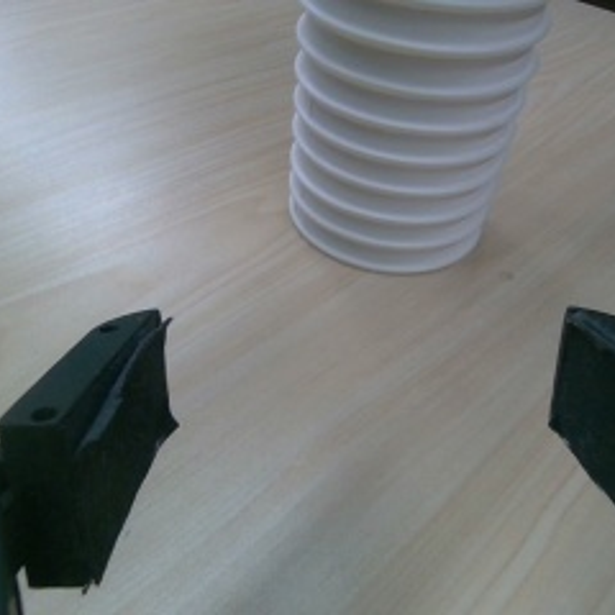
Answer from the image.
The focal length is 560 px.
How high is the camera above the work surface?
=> About 15 centimetres
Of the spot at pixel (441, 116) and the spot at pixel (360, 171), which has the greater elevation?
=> The spot at pixel (441, 116)
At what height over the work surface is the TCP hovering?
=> About 7 centimetres
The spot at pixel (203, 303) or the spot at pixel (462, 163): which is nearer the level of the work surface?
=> The spot at pixel (203, 303)
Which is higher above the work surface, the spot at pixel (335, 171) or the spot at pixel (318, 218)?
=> The spot at pixel (335, 171)
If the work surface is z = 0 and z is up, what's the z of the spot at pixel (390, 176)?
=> About 5 centimetres
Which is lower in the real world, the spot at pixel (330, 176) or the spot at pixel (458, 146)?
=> The spot at pixel (330, 176)
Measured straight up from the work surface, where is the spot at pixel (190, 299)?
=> About 0 centimetres
